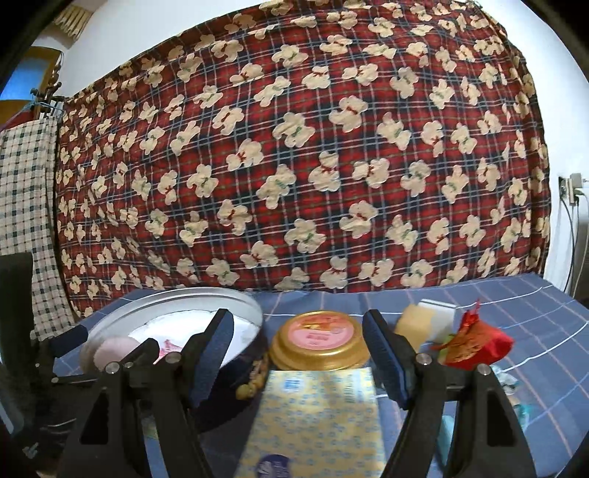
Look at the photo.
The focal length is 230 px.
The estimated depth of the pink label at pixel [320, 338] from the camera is 23.7 centimeters.
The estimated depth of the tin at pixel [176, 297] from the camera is 36.9 centimeters.
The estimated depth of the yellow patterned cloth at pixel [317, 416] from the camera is 13.0 centimeters.
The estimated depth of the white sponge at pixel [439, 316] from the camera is 25.8 centimeters.
